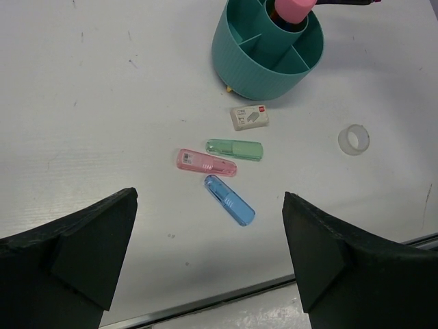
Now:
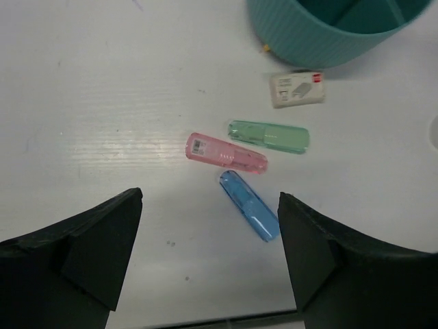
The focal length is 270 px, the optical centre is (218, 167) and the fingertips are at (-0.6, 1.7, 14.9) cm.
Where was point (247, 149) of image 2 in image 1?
[222, 159]
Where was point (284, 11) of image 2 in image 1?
[240, 62]
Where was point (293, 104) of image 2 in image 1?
[248, 127]
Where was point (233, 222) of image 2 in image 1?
[217, 214]
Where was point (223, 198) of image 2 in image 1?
[207, 195]
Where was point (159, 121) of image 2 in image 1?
[155, 143]
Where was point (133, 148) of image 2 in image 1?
[136, 163]
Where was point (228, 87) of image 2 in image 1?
[203, 117]
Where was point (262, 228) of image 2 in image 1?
[239, 215]
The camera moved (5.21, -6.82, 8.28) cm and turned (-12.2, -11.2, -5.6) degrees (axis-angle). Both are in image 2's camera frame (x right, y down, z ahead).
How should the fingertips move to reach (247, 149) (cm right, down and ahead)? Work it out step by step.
Match in image 1: (222, 159)
Lens distortion: small
With the camera's turn undone = (222, 159) rotated by (12.2, 11.2, 5.6) degrees = (280, 102)
Shift in y = 102 − 149 = -47 px
Pixels from centre = 102 − 167 = -65 px
Depth = (focal length × move down − pixels from centre × move ahead) / shift = (270 × (-6.82) − (-65) × 8.28) / (-47) = (-1841.4 − (-538.2)) / (-47) = -1303.2 / (-47) = 27.7 cm
Right of the camera = (x − centre x) × depth / focal length = (247 − 218) × 27.7 / 270 = 3.0 cm
Down from the camera = (y − centre y) × depth / focal length = (149 − 167) × 27.7 / 270 = -1.8 cm
Offset = (right, down, depth) − fingertips = (3.0, -1.8, 27.7) − (-0.6, 1.7, 14.9) = (3.6, -3.5, 12.8) cm
If I closed now, would that point be between the fingertips? no
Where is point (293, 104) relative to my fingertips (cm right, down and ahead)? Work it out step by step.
Match in image 1: (248, 127)
Lens distortion: small
With the camera's turn undone = (248, 127) rotated by (12.2, 11.2, 5.6) degrees = (314, 68)
Shift in y = 68 − 104 = -36 px
Pixels from centre = 68 − 167 = -99 px
Depth = (focal length × move down − pixels from centre × move ahead) / shift = (270 × (-6.82) − (-99) × 8.28) / (-36) = (-1841.4 − (-819.72)) / (-36) = -1021.68 / (-36) = 28.4 cm
Right of the camera = (x − centre x) × depth / focal length = (293 − 218) × 28.4 / 270 = 7.9 cm
Down from the camera = (y − centre y) × depth / focal length = (104 − 167) × 28.4 / 270 = -6.6 cm
Offset = (right, down, depth) − fingertips = (7.9, -6.6, 28.4) − (-0.6, 1.7, 14.9) = (8.5, -8.3, 13.5) cm
If I closed now, would that point be between the fingertips? no
